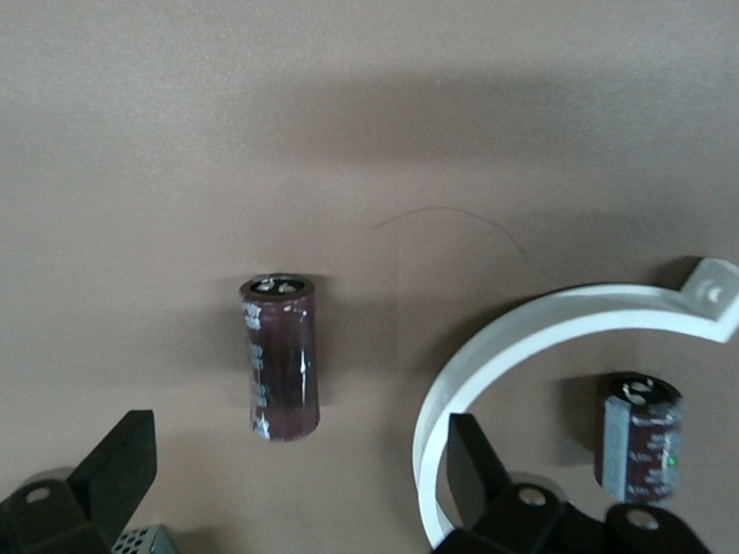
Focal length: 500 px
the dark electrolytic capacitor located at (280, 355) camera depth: 19 centimeters
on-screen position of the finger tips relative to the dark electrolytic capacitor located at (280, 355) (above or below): below
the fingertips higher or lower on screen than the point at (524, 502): higher
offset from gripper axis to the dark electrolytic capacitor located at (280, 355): 1 centimeter left and 2 centimeters up
